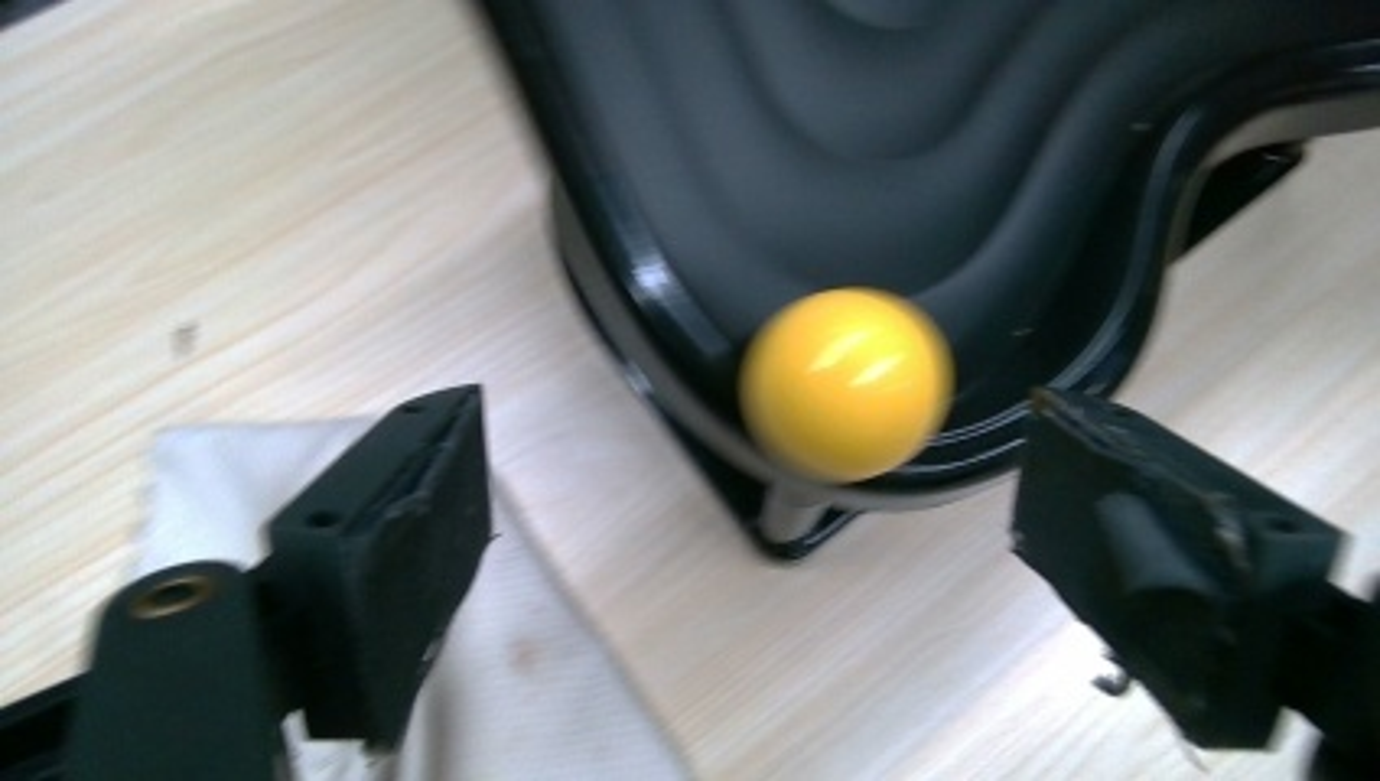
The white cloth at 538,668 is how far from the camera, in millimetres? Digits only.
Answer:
229
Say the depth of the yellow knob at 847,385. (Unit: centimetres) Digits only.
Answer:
12.0
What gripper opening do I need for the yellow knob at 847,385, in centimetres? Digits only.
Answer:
3.8
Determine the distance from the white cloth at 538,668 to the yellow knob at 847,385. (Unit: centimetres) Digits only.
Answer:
16.1
